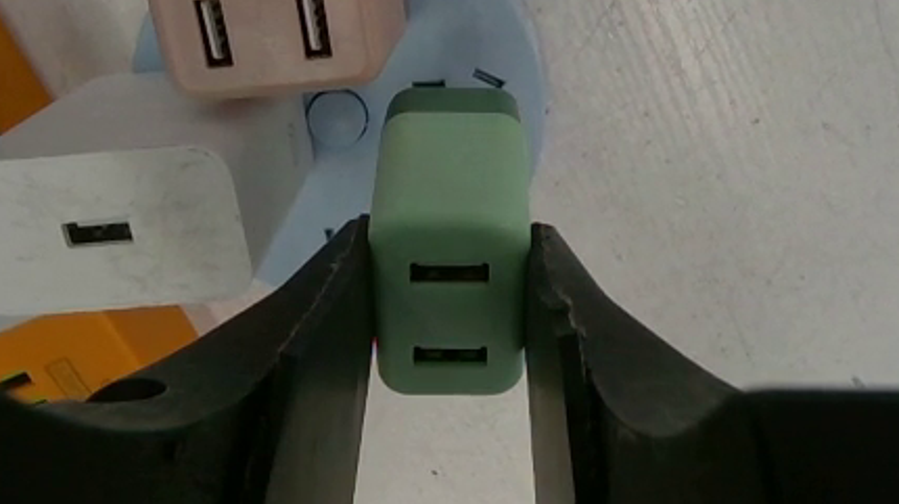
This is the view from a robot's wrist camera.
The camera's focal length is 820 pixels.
Question: If a strip of tape covers one side edge of the picture far enough to hide the white charger but not the green charger plug, which edge is it on: right or left?
Answer: left

Question: If the picture were rotated 90 degrees to the left, would the white charger sit above or below the green charger plug?
Answer: below

